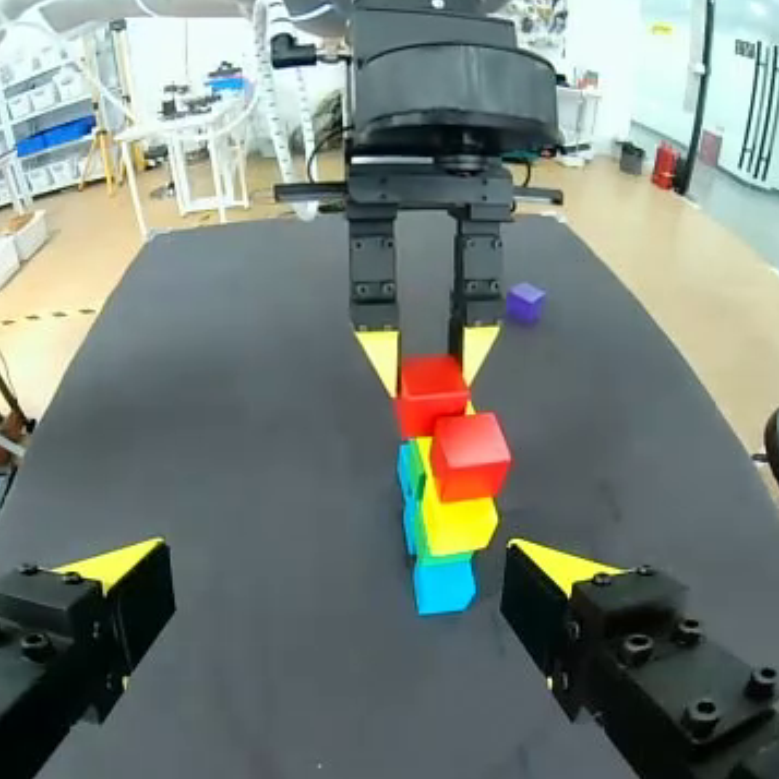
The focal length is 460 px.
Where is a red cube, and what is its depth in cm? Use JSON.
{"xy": [468, 457], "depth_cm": 19.8}
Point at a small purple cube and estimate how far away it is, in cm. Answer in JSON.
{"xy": [526, 297], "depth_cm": 45.9}
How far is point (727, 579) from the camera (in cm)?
23.7
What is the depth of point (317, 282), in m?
0.535
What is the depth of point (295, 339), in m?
0.455
